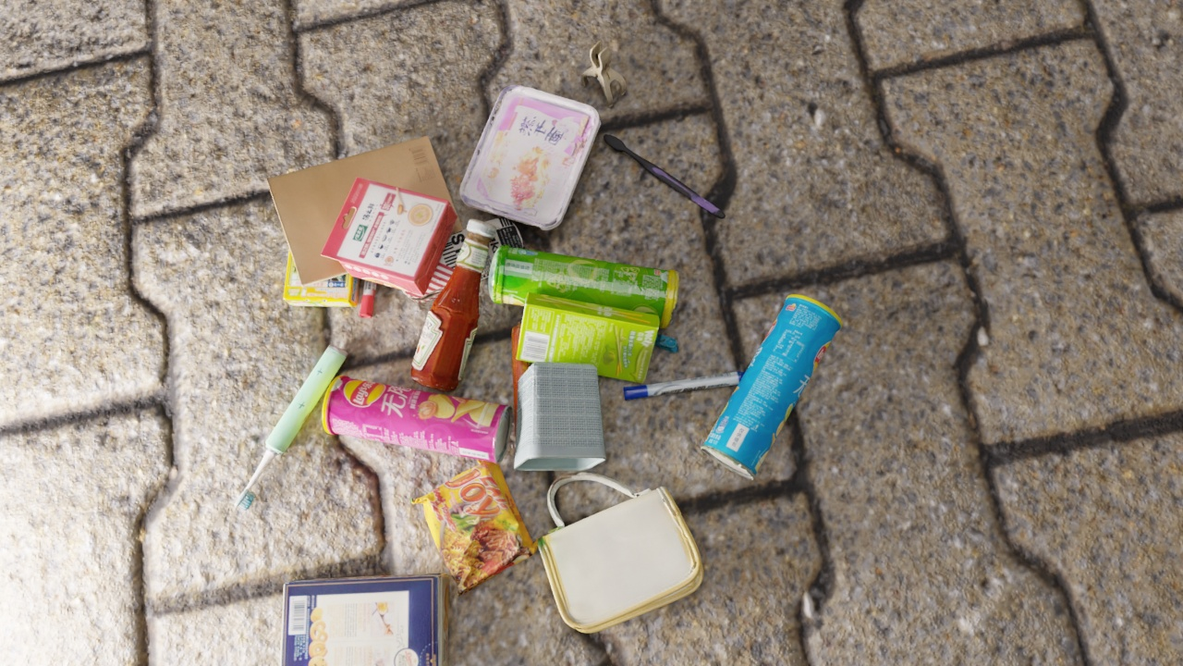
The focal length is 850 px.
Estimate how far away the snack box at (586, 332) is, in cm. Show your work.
Edges: (520, 324), (654, 349)
Actual size parallel to the image plane: about 15.9 cm
Size in pixels = sqrt((654 - 520)^2 + (349 - 324)^2) = 136 px
Depth = focal length * actual size / size in pixels = 850 * 15.9 / 136 = 99.4 cm
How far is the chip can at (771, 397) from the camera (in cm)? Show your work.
Edges: (821, 302), (727, 467)
Actual size parallel to the image plane: about 21.9 cm
Size in pixels = sqrt((821 - 727)^2 + (467 - 302)^2) = 190 px
Depth = focal length * actual size / size in pixels = 850 * 21.9 / 190 = 98.0 cm
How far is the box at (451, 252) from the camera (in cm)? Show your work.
Edges: (411, 297), (521, 235)
Actual size parallel to the image plane: about 15.7 cm
Size in pixels = sqrt((521 - 411)^2 + (297 - 235)^2) = 126 px
Depth = focal length * actual size / size in pixels = 850 * 15.7 / 126 = 105.9 cm
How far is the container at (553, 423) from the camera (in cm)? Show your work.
Edges: (559, 363), (559, 471)
Actual size parallel to the image plane: about 12.3 cm
Size in pixels = 471 - 363 = 108 px
Depth = focal length * actual size / size in pixels = 850 * 12.3 / 108 = 96.8 cm
